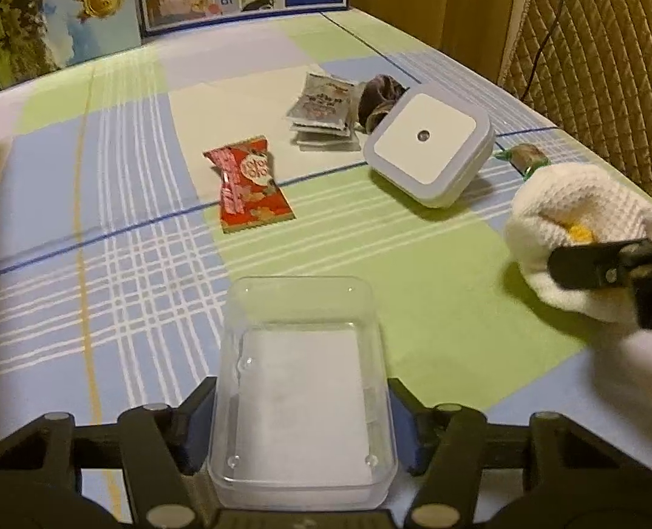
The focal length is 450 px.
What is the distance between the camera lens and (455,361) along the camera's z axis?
190 mm

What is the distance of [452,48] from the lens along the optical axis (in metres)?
0.839

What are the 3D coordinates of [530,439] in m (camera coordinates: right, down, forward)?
(0.043, 0.036, 0.083)

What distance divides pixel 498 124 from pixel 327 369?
0.272 metres

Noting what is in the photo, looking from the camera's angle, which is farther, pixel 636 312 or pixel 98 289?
pixel 98 289

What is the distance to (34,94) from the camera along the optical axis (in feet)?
1.266

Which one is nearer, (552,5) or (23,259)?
(23,259)

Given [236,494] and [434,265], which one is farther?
[434,265]

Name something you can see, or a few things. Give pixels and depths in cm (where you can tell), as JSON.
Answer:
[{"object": "cloth", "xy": [577, 208], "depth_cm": 17.2}, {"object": "clear plastic box", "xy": [304, 372]}, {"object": "red candy wrapper", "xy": [249, 184], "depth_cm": 25.6}, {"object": "dark hair tie", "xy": [380, 96]}, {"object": "checked tablecloth", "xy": [122, 269], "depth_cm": 22.2}, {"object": "padded chair", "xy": [620, 45], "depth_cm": 58.4}]

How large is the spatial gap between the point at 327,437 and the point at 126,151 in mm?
249

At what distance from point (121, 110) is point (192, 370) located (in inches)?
10.67

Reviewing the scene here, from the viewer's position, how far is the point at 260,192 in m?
0.257

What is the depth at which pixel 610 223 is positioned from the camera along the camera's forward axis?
16.6 cm

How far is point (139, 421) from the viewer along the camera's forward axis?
0.091m

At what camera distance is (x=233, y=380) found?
7.01 inches

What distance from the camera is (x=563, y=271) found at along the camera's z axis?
0.176 metres

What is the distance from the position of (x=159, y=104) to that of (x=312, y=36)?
22.1cm

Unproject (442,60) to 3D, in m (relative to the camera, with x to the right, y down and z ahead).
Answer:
(0.128, -0.221, 0.445)
